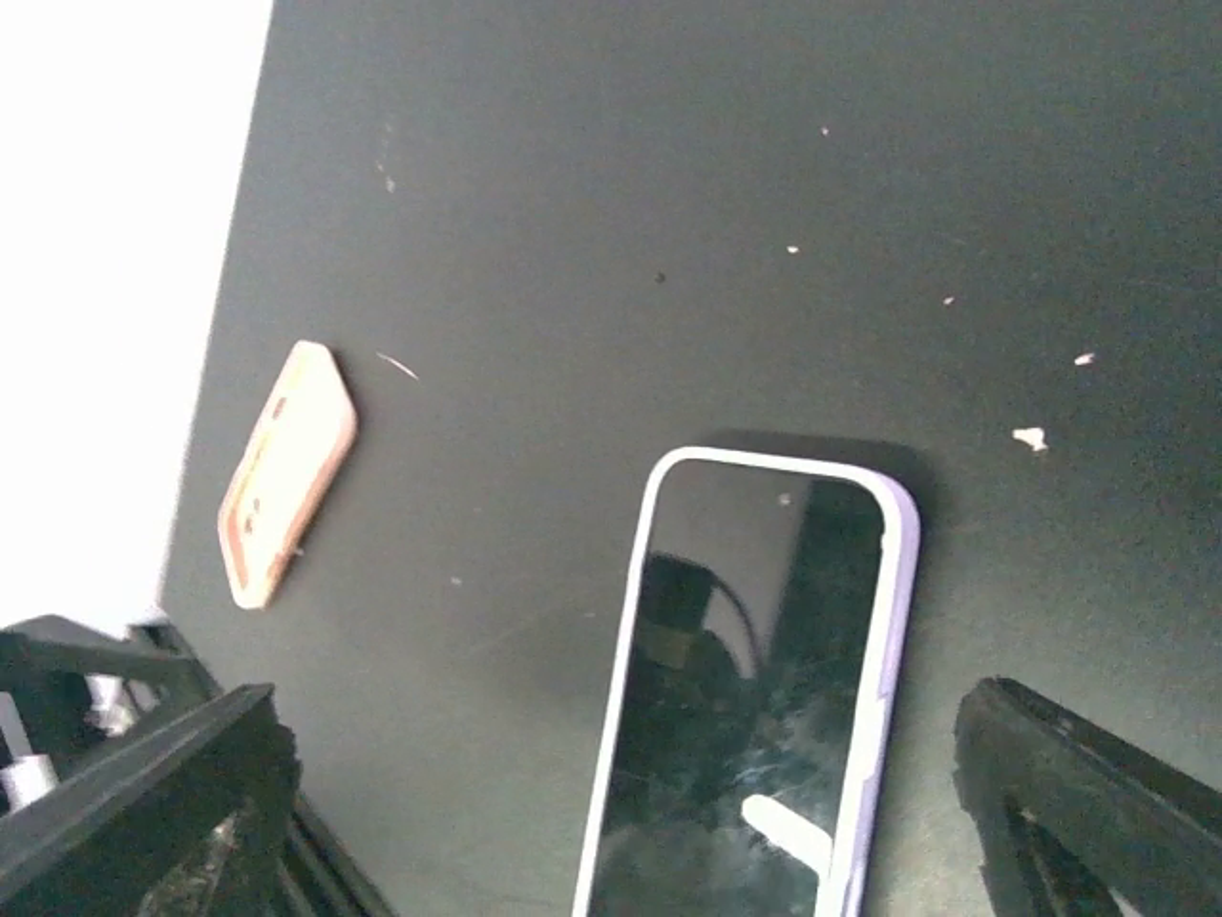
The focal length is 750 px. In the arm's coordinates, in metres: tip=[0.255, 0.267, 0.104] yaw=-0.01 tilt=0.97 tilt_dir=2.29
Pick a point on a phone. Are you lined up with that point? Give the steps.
Phone: pixel (774, 562)
Where the gripper would land, going straight down: (930, 678)
Offset right in the picture ~ -0.030 m
Offset up in the picture ~ 0.026 m
Picture right, in the arm's axes = (cos(yaw), sin(yaw)) = (cos(-0.01), sin(-0.01)) = (1.000, -0.010)
Picture up, in the arm's axes = (-sin(yaw), cos(yaw)) = (0.010, 1.000)
Move = offset right * picture right + offset up * picture up = -0.030 * (1.000, -0.010) + 0.026 * (0.010, 1.000) = (-0.030, 0.026) m
Target = tip + move = (0.255, 0.267) + (-0.030, 0.026) = (0.225, 0.293) m
Distance to move = sqrt((-0.030)**2 + 0.026**2) = 0.040 m
Lined up (within 0.02 m)? 0.040 >= 0.02, so no
